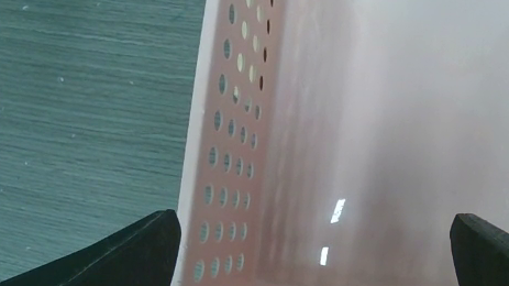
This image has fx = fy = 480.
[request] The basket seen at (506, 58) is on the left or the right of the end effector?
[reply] I'm going with right.
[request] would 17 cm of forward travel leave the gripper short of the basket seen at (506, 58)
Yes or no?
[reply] No
